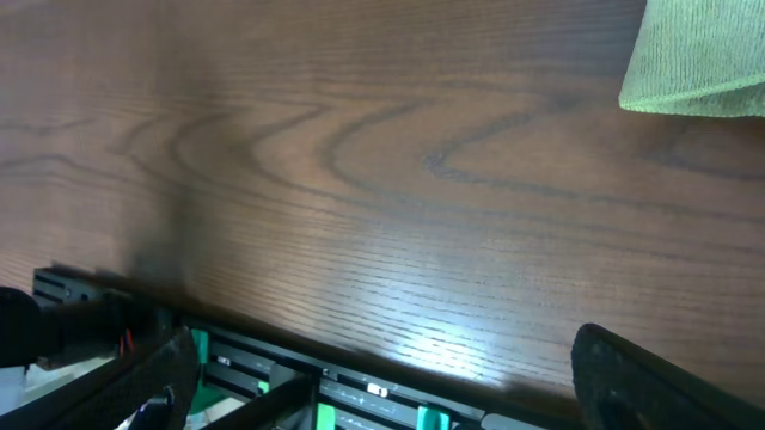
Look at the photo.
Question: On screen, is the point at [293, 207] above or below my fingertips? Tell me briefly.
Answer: In the image, the point at [293, 207] is above the fingertips.

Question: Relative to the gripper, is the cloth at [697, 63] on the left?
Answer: no

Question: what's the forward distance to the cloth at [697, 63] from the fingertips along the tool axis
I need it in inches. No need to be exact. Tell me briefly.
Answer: Around 5 in forward.

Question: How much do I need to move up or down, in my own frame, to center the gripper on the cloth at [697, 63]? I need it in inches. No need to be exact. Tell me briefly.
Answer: 2 in up in the wrist view.

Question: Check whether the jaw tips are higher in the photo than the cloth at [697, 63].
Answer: No.

